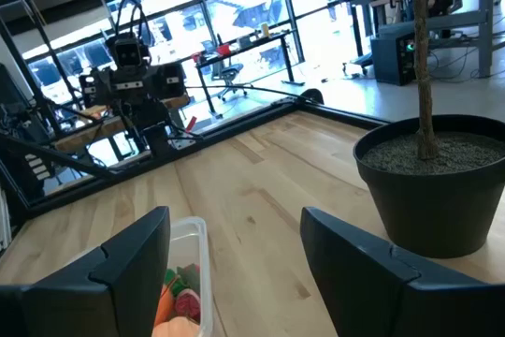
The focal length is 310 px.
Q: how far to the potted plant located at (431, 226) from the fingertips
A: 22.5 centimeters
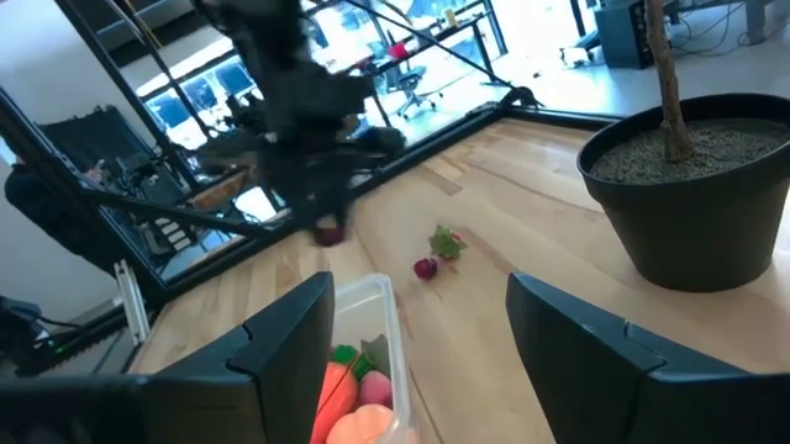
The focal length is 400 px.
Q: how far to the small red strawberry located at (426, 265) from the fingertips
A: 31.1 centimeters
